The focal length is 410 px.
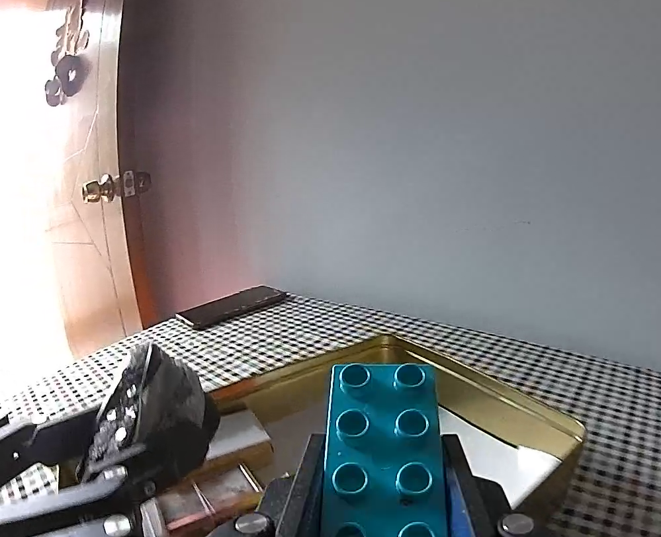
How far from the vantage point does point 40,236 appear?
1.249 meters

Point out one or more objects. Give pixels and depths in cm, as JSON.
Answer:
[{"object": "teal building brick", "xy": [386, 473], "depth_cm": 8.5}]

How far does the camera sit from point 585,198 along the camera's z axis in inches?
14.21

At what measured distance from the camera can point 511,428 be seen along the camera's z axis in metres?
0.237

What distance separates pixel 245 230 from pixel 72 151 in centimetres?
63.3

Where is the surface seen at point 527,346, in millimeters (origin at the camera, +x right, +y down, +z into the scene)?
(216, 81, 403)

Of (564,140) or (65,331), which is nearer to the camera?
(564,140)

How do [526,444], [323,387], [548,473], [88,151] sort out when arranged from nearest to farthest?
1. [548,473]
2. [526,444]
3. [323,387]
4. [88,151]

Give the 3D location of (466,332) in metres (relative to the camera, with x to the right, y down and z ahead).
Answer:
(0.157, 0.073, 0.450)

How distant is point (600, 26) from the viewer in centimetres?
30.3

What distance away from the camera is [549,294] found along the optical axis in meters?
0.406

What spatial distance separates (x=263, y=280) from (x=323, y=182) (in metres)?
0.221

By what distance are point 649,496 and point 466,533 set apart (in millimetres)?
227

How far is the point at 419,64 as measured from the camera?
45.0 centimetres

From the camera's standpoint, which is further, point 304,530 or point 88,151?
point 88,151

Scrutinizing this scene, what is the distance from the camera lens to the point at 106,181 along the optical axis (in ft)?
2.535

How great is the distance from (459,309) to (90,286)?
964 millimetres

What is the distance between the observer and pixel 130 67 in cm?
73.0
